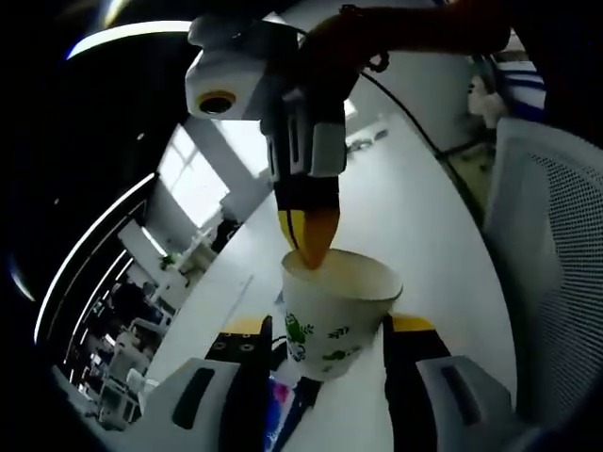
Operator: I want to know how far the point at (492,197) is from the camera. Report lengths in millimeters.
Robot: 203
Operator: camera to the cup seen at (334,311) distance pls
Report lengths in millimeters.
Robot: 89
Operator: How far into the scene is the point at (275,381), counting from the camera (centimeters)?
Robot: 19.3
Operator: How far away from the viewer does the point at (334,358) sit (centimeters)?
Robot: 10.3
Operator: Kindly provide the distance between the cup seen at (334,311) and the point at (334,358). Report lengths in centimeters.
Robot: 4.1
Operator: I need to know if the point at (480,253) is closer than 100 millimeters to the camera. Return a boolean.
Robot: false
